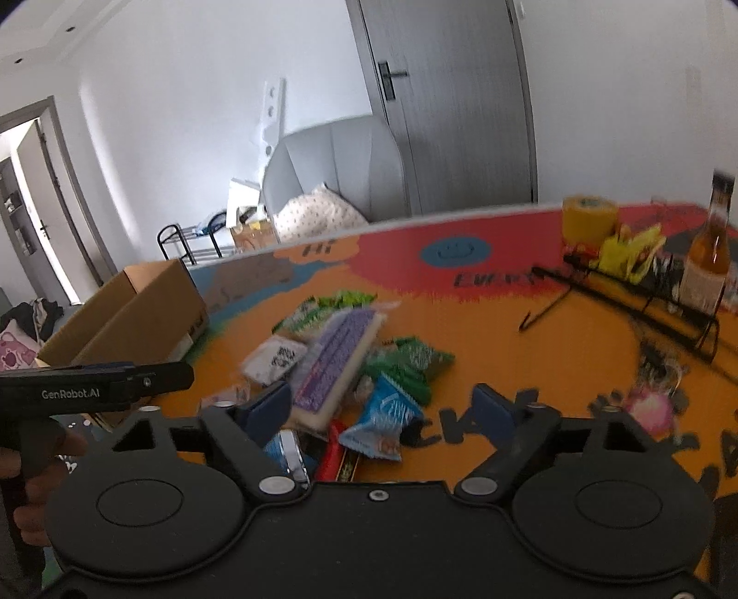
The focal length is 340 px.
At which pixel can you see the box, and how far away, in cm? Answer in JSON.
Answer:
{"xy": [133, 318], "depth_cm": 29.6}

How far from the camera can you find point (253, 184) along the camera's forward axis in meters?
1.790

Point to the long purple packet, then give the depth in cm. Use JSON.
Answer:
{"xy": [339, 364], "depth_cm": 26.0}

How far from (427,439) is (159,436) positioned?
195mm

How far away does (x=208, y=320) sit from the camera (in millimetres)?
414

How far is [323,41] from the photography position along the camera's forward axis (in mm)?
1476

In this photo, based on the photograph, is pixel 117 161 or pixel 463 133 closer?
pixel 463 133

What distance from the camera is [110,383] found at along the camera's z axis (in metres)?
0.133

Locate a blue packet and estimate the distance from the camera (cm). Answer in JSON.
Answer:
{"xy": [385, 422], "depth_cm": 21.6}

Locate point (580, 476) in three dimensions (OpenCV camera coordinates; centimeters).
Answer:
(4.0, 3.4, 5.3)

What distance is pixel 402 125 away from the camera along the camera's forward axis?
1738mm

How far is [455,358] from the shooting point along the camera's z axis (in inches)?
11.38

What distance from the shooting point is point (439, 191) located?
1951 millimetres

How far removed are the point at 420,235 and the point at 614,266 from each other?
282 millimetres

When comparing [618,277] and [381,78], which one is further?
[381,78]

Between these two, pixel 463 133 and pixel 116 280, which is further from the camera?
pixel 463 133

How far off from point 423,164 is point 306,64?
0.906 meters

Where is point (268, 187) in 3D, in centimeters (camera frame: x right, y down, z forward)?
(-36.3, -38.5, 104.5)

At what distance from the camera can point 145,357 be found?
30.3 cm

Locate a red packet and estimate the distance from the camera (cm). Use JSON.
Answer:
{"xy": [333, 448], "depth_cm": 21.1}

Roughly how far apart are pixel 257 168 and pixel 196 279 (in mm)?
1655
